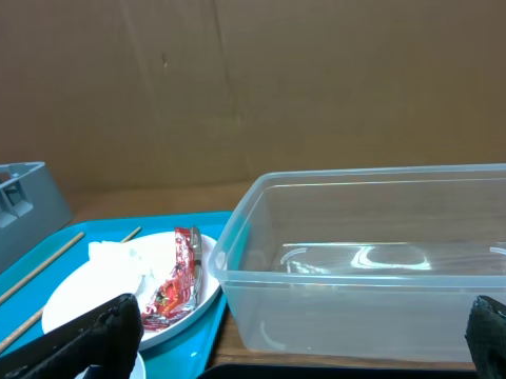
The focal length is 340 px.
Prompt: How far left or right of the fingertips is the red printed snack wrapper? Tell me briefly.
Response: Roughly 0.135 m left for the red printed snack wrapper.

Prompt: Find the distance between the red printed snack wrapper and the camera. Answer in a sentence.
Response: The camera is 0.347 m from the red printed snack wrapper.

Prompt: How would you describe where the teal plastic tray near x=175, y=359 is, relative to the fingers, on all three gripper axes? Tell me briefly.
Response: Looks like 0.115 m left, 0.195 m down and 0.140 m forward.

